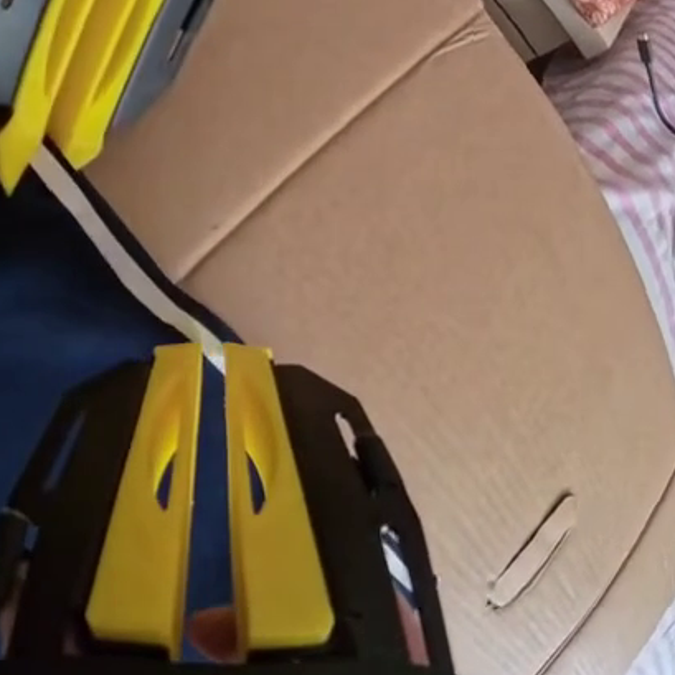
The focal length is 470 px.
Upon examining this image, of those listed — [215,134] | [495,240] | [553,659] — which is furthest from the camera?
[553,659]

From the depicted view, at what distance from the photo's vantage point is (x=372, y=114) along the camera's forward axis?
1.374 feet

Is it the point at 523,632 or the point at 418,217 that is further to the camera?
the point at 523,632

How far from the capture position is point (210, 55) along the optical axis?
1.145 ft

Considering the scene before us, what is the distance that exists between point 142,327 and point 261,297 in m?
0.10

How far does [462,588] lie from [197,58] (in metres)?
0.63

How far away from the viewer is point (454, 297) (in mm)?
469

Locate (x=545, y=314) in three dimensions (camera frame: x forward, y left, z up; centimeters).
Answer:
(54.8, -25.2, 2.9)

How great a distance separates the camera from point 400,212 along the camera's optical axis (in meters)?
0.43

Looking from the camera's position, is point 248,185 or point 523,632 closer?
point 248,185

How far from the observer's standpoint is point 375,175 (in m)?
0.42

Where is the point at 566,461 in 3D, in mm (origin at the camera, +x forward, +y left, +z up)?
(597, -317, -159)

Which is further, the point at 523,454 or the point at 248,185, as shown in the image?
the point at 523,454

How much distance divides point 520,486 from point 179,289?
0.47 metres

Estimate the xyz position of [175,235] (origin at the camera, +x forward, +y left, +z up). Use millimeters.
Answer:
(336, 121, 80)

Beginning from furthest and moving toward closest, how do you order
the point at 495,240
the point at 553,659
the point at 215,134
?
the point at 553,659
the point at 495,240
the point at 215,134

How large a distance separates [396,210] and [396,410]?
0.18 metres

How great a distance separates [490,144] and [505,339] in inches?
8.33

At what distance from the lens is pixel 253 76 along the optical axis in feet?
1.20

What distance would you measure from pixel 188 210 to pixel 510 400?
39.8cm

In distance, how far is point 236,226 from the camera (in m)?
0.36

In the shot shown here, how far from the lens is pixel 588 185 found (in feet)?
1.95

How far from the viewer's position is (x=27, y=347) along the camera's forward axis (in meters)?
0.28
